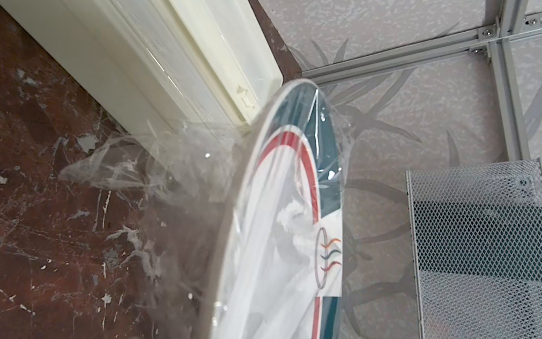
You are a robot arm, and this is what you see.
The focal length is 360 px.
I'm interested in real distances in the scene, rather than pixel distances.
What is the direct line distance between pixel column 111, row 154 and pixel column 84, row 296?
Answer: 0.116 m
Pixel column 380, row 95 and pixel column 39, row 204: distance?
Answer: 0.774 m
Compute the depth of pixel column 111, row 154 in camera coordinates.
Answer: 0.303 m
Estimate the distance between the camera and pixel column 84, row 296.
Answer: 0.264 m
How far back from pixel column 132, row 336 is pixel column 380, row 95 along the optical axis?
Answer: 0.565 m
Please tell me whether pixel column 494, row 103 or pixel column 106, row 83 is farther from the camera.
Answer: pixel column 494, row 103
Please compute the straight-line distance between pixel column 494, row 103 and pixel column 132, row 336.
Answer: 0.764 m
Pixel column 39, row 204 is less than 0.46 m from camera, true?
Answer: yes
